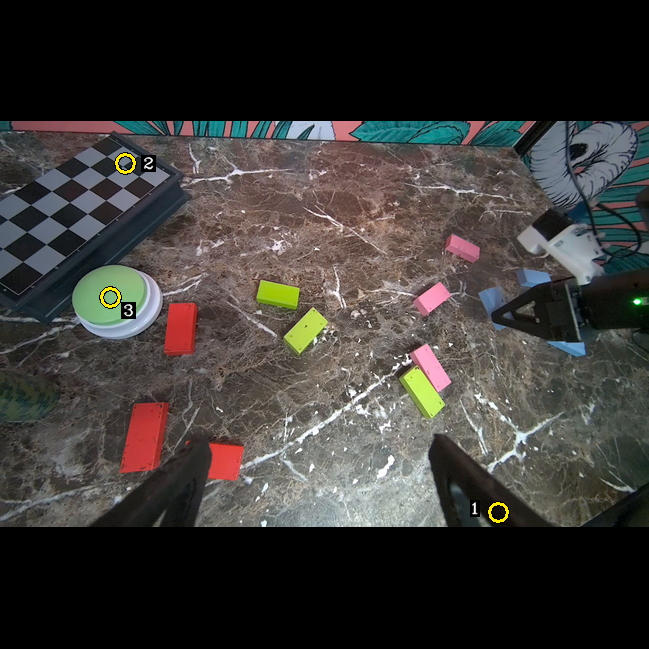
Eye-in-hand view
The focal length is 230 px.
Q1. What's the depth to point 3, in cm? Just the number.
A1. 26.2

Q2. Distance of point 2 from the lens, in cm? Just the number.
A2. 32.7

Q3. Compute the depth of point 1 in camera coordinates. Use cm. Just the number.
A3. 6.1

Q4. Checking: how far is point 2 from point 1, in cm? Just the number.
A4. 49.5

